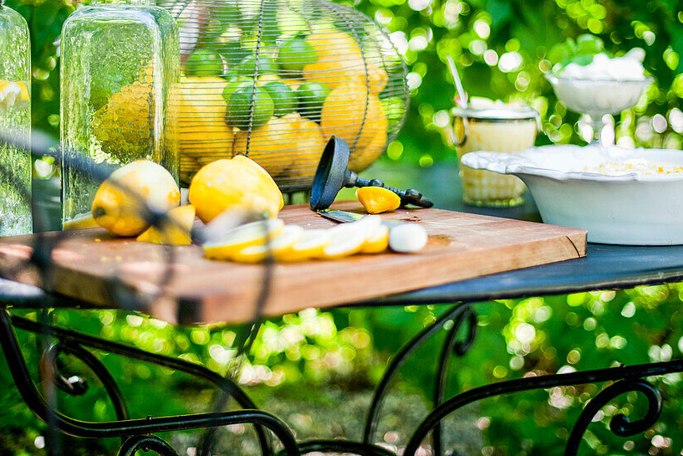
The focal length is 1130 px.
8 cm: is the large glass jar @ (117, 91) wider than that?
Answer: yes
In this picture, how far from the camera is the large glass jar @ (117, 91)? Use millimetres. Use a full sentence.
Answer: Relative to the camera, the large glass jar @ (117, 91) sits at a depth of 1026 mm.
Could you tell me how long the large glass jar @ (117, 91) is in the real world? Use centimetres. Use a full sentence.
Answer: A ruler laid along the large glass jar @ (117, 91) would read about 20.0 cm.
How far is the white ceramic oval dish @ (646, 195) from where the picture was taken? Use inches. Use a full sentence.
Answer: The camera is separated from the white ceramic oval dish @ (646, 195) by 39.1 in.
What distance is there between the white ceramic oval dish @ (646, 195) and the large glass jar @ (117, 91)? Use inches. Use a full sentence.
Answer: A straight line from the white ceramic oval dish @ (646, 195) to the large glass jar @ (117, 91) would be 19.1 in long.
